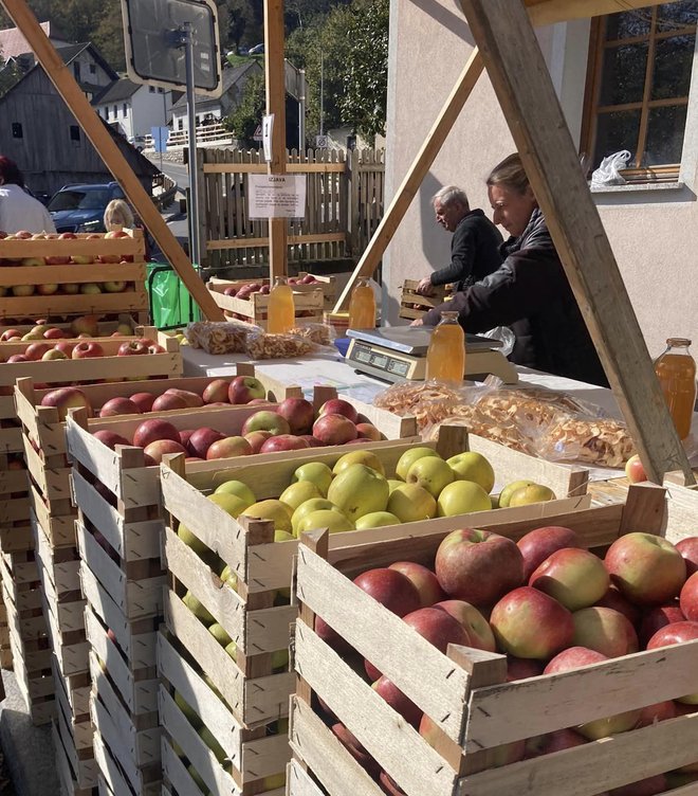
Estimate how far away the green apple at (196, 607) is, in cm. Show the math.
Opposite edges: (184, 595), (212, 623)
Physical span ~ 9.2 cm
Span in pixels = sqrt((212 - 184)**2 + (623 - 595)**2) = 40 px
Focal length ~ 740 px
Distance = focal length * physical span / span in pixels = 740 * 9.2 / 40 = 170.2 cm
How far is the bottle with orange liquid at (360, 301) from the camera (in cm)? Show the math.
Opposite edges: (364, 278), (363, 330)
Physical span ~ 30.5 cm
Span in pixels = sqrt((364 - 363)**2 + (330 - 278)**2) = 52 px
Distance = focal length * physical span / span in pixels = 740 * 30.5 / 52 = 434.0 cm
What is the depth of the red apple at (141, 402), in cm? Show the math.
Opposite edges: (129, 399), (154, 399)
Physical span ~ 9.0 cm
Span in pixels = 154 - 129 = 25 px
Distance = focal length * physical span / span in pixels = 740 * 9.0 / 25 = 266.4 cm
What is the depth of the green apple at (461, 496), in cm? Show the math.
Opposite edges: (437, 507), (491, 498)
Physical span ~ 12.8 cm
Span in pixels = sqrt((491 - 437)**2 + (507 - 498)**2) = 55 px
Distance = focal length * physical span / span in pixels = 740 * 12.8 / 55 = 172.2 cm
